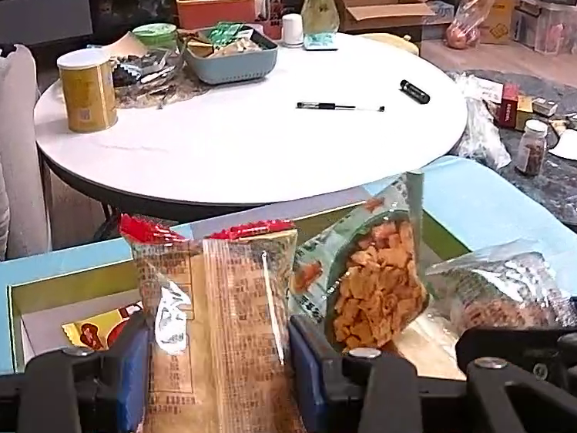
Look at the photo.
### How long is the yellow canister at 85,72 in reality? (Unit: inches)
5.1

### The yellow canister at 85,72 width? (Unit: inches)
3.1

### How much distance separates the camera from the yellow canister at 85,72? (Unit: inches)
33.3

